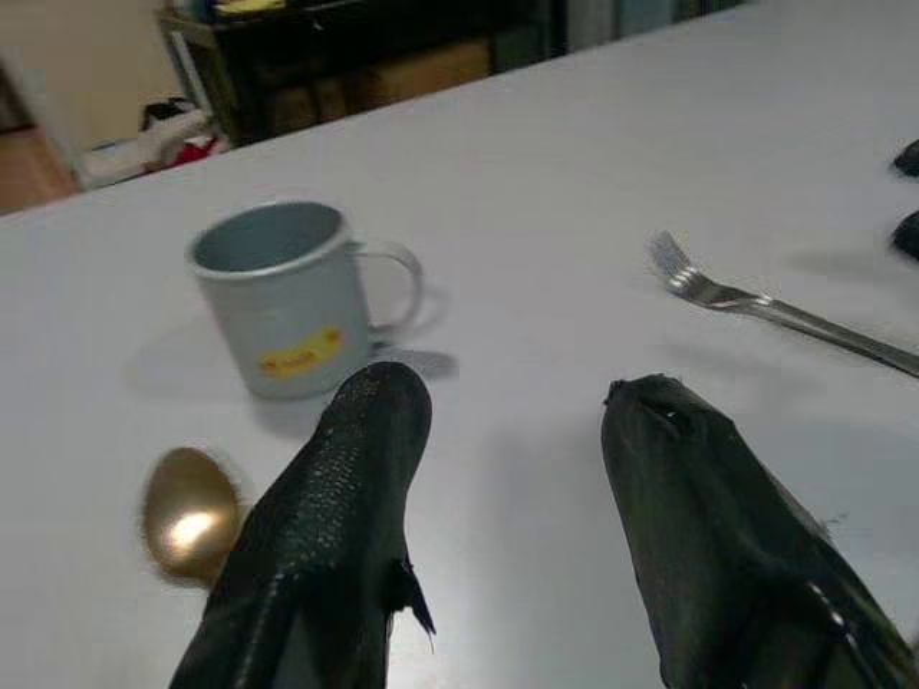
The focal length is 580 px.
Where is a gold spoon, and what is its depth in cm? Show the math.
Location: (185, 514)
Edges: (161, 571), (216, 461)
Apparent span = sqrt((216 - 161)^2 + (571 - 461)^2) = 123 px
Physical span ≈ 4.7 cm
Depth = focal length * physical span / apparent span = 580 * 4.7 / 123 = 22.2 cm
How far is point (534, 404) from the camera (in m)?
0.279
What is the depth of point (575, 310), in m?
0.332
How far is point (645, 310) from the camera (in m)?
0.325
